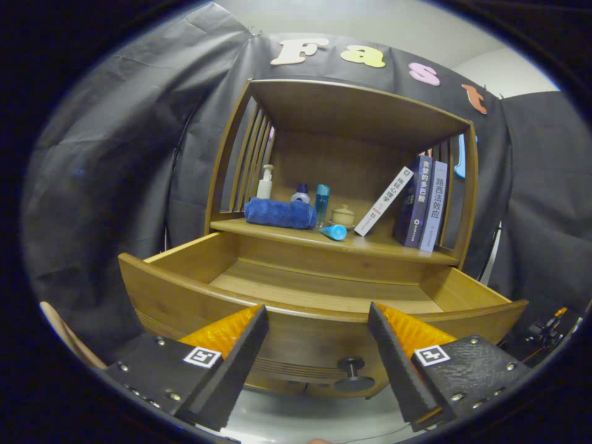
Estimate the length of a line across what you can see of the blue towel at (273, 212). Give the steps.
Real span ≈ 16.4 cm
Edges: (244, 210), (315, 216)
Span in pixels = √((315 − 244)² + (216 − 210)²) = 71 px
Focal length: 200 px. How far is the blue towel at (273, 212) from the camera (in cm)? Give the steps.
Depth = focal length × real span ÷ span in pixels = 200 × 16.4 ÷ 71 = 46.2 cm
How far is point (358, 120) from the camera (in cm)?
48.8
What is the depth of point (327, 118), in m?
0.503
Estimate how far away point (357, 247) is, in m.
0.364
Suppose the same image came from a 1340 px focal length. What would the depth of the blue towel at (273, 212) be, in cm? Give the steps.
Depth = focal length × real span ÷ span in pixels = 1340 × 16.4 ÷ 71 = 309.5 cm
